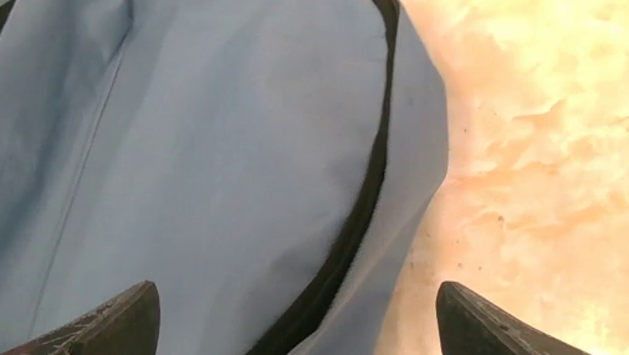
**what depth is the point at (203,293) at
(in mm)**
Approx. 230 mm

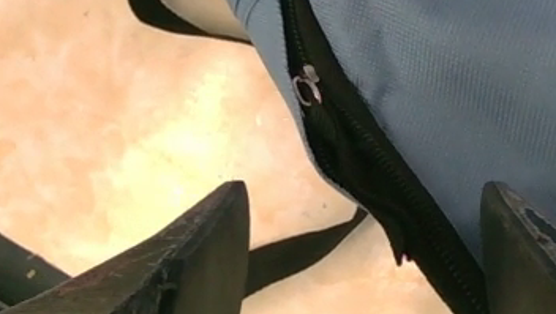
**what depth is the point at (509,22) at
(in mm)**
Approx. 149 mm

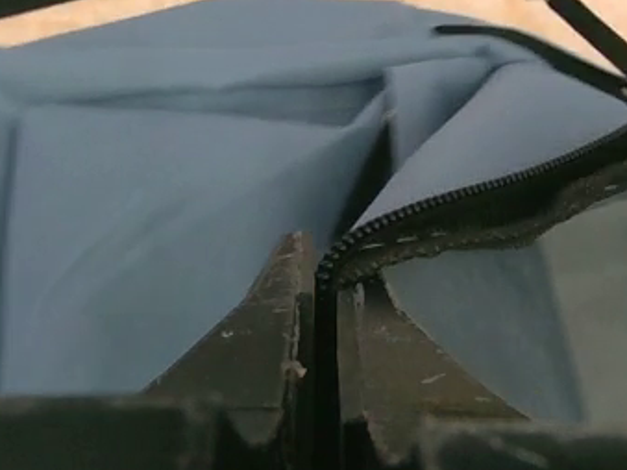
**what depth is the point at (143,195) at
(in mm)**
Approx. 364 mm

